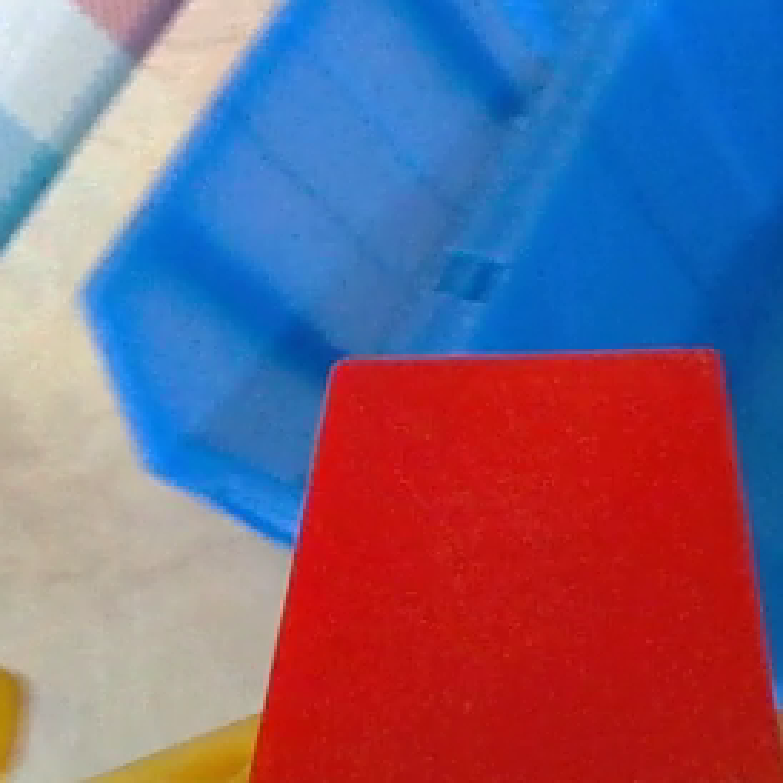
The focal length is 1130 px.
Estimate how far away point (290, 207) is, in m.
0.398
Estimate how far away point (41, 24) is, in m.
0.728
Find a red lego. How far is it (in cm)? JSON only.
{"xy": [518, 578], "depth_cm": 7.5}
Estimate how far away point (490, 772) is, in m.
0.066
